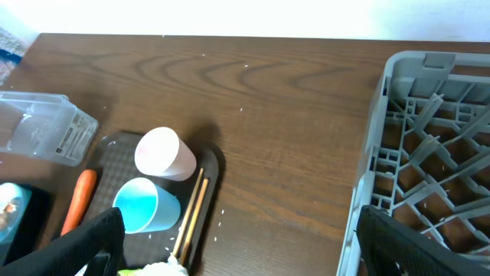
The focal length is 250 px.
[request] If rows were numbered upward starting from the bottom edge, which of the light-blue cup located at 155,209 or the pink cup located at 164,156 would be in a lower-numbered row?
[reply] the light-blue cup
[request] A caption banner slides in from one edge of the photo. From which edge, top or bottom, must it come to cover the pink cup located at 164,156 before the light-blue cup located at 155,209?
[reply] top
